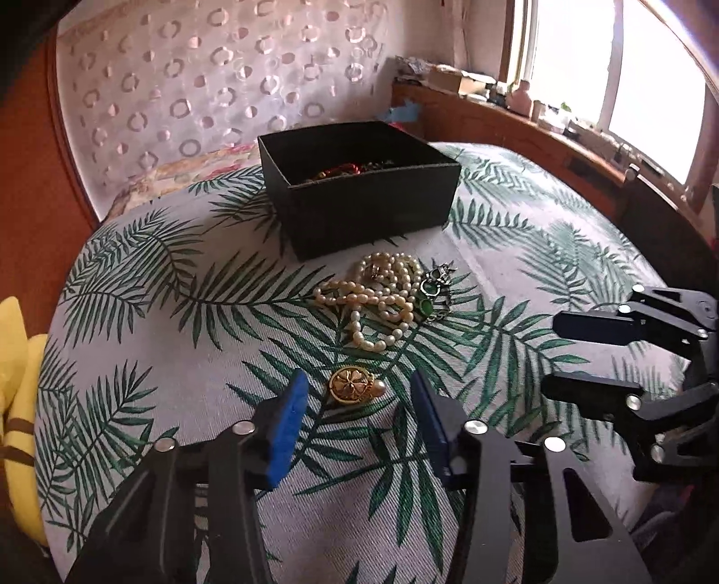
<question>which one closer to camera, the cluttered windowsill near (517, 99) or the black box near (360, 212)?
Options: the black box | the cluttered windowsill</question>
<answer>the black box</answer>
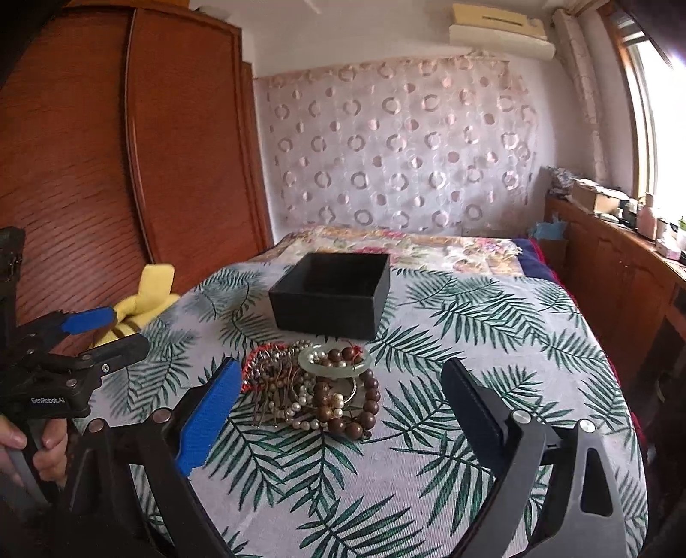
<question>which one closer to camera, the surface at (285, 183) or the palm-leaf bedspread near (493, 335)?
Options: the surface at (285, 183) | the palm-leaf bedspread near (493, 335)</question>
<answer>the palm-leaf bedspread near (493, 335)</answer>
